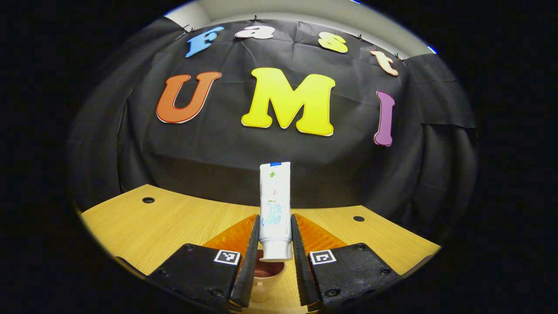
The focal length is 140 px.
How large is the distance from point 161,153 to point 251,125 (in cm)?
38.3

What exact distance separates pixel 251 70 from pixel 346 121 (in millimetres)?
445

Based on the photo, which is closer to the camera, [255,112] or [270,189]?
[270,189]

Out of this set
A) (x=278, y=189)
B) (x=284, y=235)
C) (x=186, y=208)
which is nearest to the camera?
(x=284, y=235)

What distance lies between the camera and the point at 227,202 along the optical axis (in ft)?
1.572

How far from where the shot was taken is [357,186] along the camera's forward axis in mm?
531

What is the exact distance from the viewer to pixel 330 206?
20.90 inches

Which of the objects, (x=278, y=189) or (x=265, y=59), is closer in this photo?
(x=278, y=189)

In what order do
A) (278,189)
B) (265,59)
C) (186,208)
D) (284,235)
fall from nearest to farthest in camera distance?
(284,235)
(278,189)
(186,208)
(265,59)

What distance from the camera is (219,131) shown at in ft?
1.454

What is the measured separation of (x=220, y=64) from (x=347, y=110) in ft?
1.933

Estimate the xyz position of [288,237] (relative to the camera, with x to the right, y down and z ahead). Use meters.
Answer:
(0.009, 0.072, 0.099)

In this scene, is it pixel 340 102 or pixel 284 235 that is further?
pixel 340 102

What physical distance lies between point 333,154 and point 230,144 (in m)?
0.372

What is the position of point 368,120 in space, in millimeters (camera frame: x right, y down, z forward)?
(395, -196, 489)

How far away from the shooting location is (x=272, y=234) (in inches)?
3.93

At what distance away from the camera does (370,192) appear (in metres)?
0.546

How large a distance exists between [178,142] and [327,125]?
1.825 ft

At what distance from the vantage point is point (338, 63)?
0.489m

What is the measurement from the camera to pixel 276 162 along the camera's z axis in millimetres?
471

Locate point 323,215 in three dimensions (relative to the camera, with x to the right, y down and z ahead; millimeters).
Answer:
(175, 235, 470)

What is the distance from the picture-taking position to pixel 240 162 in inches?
18.09

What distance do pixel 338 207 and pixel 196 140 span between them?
64.5 cm
